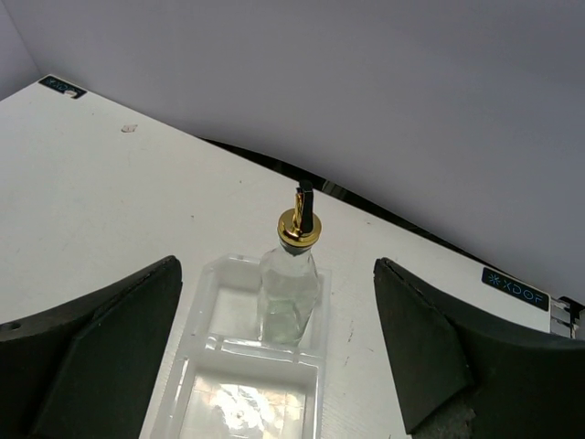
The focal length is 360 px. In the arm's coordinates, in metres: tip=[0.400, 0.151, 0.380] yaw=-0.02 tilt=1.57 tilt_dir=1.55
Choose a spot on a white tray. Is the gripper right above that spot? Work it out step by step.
White tray: pixel (239, 386)
Where the gripper would land: (256, 427)
Offset right in the image ≈ -0.025 m
Offset up in the image ≈ 0.046 m
Image right, in the arm's axes = (cos(yaw), sin(yaw)) = (cos(-0.02), sin(-0.02)) = (1.000, -0.020)
Image up, in the arm's axes = (-sin(yaw), cos(yaw)) = (0.020, 1.000)
Move = offset right × image right + offset up × image up = -0.025 × (1.000, -0.020) + 0.046 × (0.020, 1.000) = (-0.024, 0.046) m
New position = tip + move = (0.400, 0.151) + (-0.024, 0.046) = (0.376, 0.197) m
Distance to move = √((-0.024)² + 0.046²) = 0.052 m
Lined up (within 0.02 m)? 0.052 ≥ 0.02, so no
